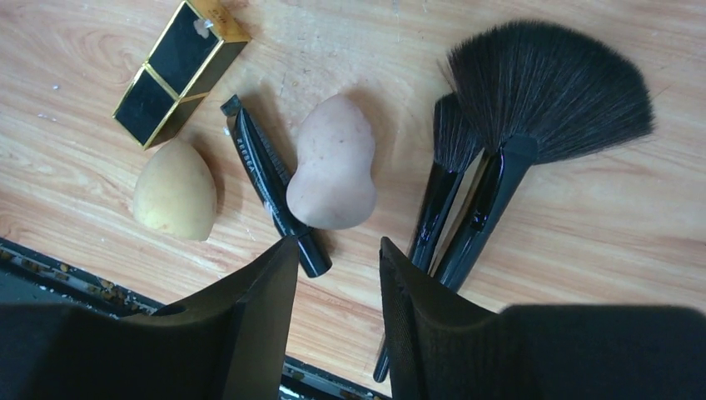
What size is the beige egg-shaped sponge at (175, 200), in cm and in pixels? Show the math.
Physical size ~ 4.5 cm
Opposite edges: (165, 233), (193, 147)
Size in the image = sqrt((193 - 165)**2 + (233 - 147)**2) = 90 px
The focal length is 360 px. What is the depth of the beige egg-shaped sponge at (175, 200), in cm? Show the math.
Depth = focal length * physical size / size in the image = 360 * 4.5 / 90 = 18.0 cm
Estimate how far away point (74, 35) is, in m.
0.19
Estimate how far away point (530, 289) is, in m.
0.18
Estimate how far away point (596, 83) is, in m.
0.13
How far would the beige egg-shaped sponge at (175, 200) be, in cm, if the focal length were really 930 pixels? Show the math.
Depth = focal length * physical size / size in the image = 930 * 4.5 / 90 = 46.5 cm
